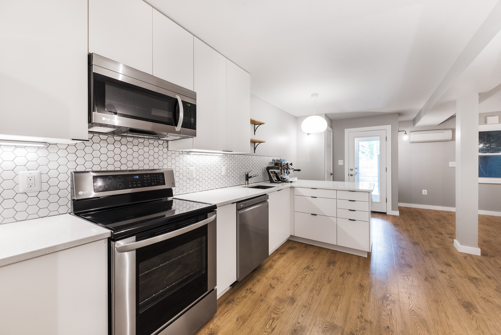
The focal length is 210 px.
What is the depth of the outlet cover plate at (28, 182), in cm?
120.8
